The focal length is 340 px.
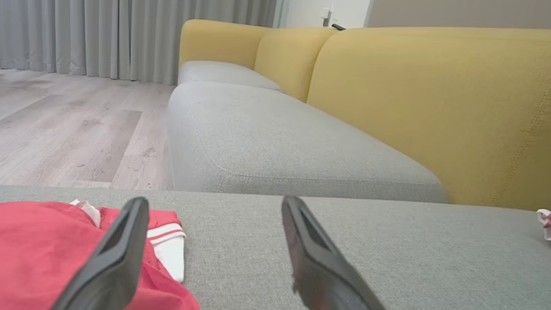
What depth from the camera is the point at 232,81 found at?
183.7 centimetres

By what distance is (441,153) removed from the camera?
89.5 cm

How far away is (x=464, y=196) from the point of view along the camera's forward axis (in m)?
0.823

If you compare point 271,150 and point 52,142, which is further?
point 52,142

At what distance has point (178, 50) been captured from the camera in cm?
340.5

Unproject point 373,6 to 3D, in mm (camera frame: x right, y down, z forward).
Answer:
(492, -762, 1890)

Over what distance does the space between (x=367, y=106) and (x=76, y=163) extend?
1.135 m

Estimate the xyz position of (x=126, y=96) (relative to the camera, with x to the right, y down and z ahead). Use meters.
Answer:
(-1.195, -0.476, 2.576)

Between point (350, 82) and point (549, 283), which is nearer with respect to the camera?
point (549, 283)

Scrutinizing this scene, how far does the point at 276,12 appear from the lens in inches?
138.83

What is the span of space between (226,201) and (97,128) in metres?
1.583

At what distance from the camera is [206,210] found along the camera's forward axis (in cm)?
38.0

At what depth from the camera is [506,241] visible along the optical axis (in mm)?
453

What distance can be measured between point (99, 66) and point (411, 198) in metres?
3.356

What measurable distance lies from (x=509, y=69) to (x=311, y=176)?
46.8 cm

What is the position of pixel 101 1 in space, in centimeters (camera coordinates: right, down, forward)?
(-164.8, -148.7, 304.8)

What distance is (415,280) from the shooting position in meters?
0.318

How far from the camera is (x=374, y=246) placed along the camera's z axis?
1.189ft

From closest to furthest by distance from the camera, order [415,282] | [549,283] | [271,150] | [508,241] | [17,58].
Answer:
1. [415,282]
2. [549,283]
3. [508,241]
4. [271,150]
5. [17,58]

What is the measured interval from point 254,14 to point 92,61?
5.654 ft

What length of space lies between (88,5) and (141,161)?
2.481 meters

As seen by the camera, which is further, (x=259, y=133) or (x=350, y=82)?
(x=350, y=82)

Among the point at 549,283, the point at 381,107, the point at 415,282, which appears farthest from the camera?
the point at 381,107
